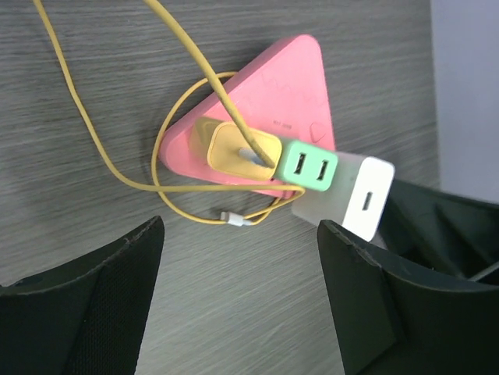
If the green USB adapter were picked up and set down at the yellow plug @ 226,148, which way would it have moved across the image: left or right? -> left
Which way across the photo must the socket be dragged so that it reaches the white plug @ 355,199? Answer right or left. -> right
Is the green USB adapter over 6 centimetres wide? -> No
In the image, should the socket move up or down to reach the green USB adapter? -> down
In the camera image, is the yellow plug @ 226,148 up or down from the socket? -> down
